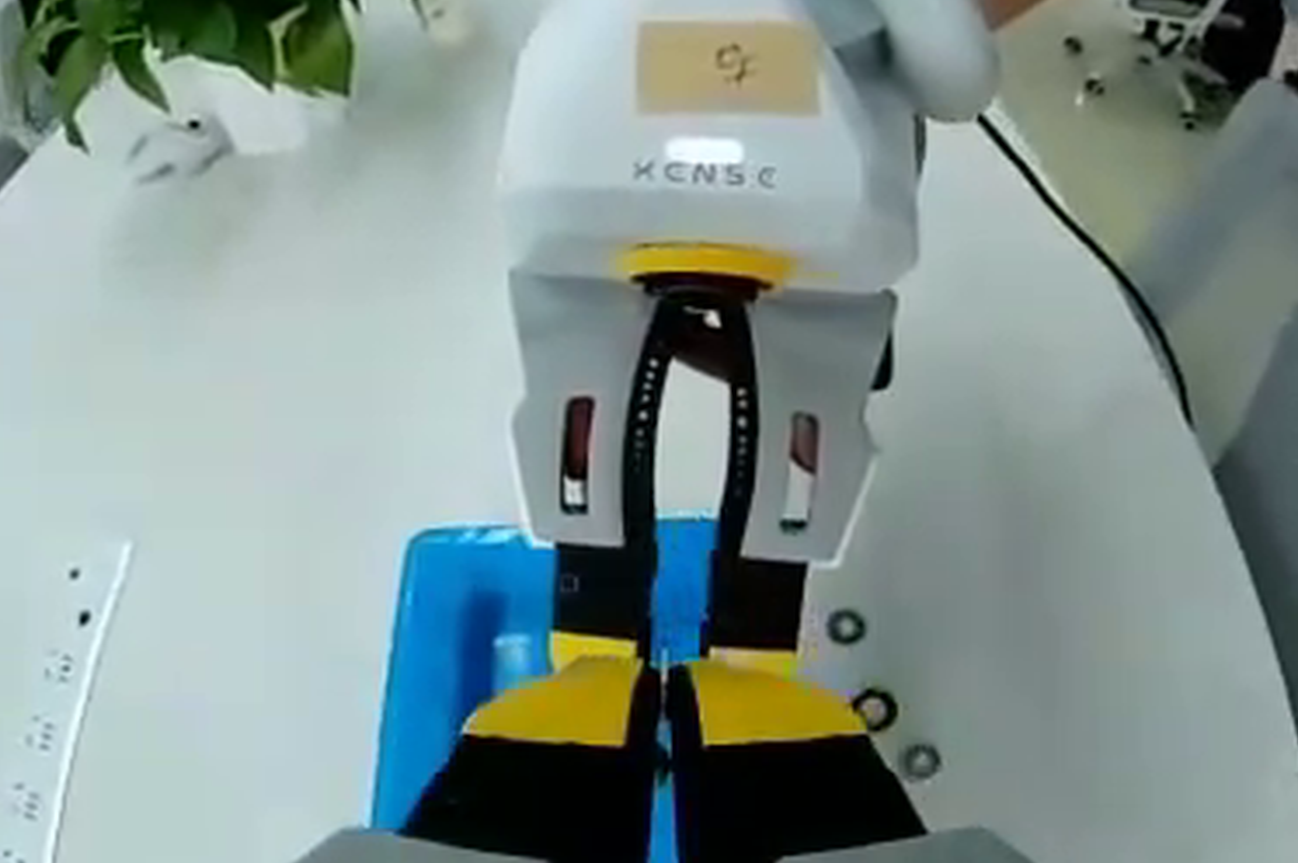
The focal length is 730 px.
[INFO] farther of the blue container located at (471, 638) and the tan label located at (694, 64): blue container
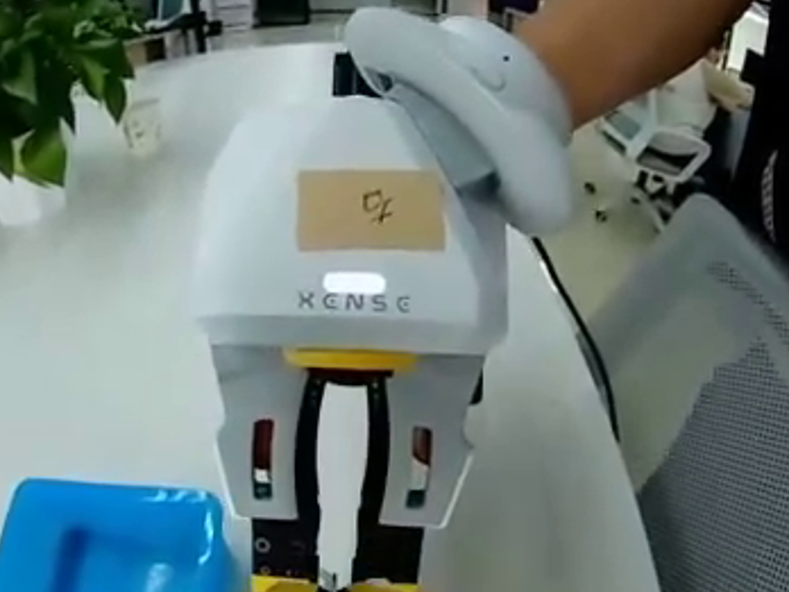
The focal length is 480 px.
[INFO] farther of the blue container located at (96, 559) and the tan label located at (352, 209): blue container
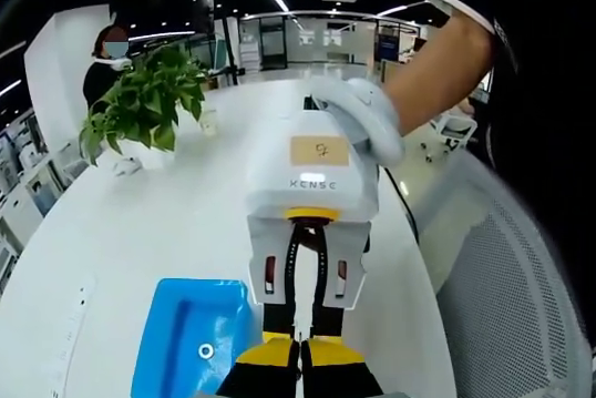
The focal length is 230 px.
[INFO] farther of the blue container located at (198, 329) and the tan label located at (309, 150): blue container
